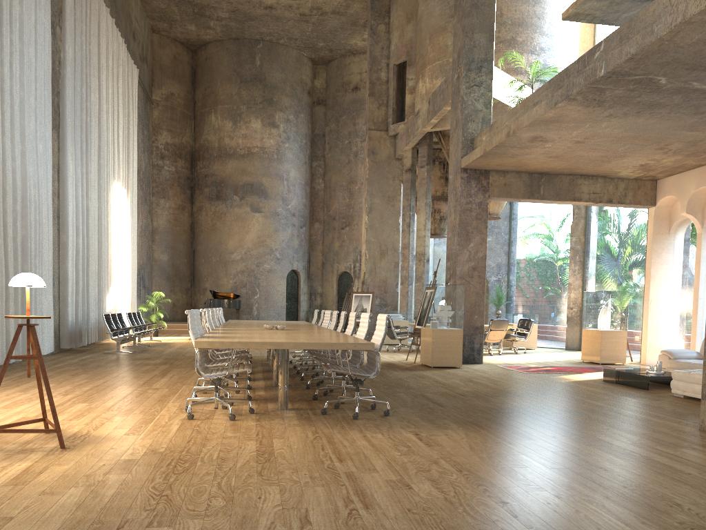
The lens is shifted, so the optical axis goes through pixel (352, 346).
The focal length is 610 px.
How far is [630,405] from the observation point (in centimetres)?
716

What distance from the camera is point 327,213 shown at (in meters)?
26.5

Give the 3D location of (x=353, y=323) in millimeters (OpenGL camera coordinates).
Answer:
(4, 306, -7830)

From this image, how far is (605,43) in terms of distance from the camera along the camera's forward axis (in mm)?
7435

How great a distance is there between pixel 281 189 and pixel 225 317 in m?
5.73

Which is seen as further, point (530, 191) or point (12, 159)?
point (530, 191)

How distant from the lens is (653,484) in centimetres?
386

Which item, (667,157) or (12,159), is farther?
(667,157)

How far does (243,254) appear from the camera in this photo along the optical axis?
24450 mm

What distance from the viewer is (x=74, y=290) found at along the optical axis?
42.8 feet

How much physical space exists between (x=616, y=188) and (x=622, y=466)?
977 cm

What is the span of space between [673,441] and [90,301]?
1307 cm

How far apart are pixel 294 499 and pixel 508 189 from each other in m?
10.2

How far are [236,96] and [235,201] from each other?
4137mm

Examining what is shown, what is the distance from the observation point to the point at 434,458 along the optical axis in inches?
173

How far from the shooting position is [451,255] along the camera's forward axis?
12.4 m

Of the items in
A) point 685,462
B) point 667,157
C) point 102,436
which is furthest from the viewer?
point 667,157

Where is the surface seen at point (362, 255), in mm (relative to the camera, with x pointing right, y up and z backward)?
(295, 2889, -19187)

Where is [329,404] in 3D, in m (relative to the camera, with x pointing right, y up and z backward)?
(-0.27, -0.64, -6.76)

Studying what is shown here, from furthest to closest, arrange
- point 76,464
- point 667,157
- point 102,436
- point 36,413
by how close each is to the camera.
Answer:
point 667,157, point 36,413, point 102,436, point 76,464

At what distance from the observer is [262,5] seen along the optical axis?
837 inches

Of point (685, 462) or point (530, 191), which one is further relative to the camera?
point (530, 191)

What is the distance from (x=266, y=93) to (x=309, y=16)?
343 cm
